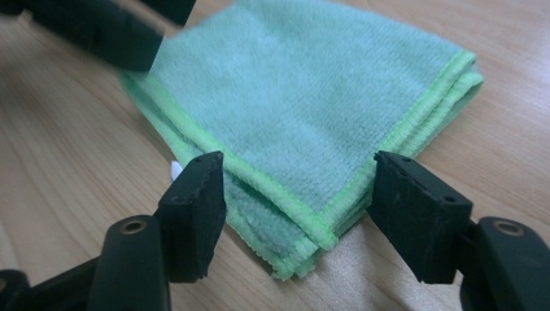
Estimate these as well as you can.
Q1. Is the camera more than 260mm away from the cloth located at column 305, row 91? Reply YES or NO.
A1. NO

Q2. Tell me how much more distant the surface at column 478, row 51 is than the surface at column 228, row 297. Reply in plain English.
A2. The front-to-back separation from the surface at column 228, row 297 back to the surface at column 478, row 51 is 60mm.

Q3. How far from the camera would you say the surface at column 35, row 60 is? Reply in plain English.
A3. From where the picture was taken, the surface at column 35, row 60 is about 195mm away.

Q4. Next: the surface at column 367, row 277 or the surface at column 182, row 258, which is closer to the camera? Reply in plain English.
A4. Weighing the surface at column 367, row 277 against the surface at column 182, row 258 for camera distance, the nearer is the surface at column 182, row 258.

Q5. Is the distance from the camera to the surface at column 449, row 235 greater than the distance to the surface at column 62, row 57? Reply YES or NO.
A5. NO

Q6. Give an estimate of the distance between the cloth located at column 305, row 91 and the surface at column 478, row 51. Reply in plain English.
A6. Taking depth into account, the cloth located at column 305, row 91 and the surface at column 478, row 51 are 116mm apart.

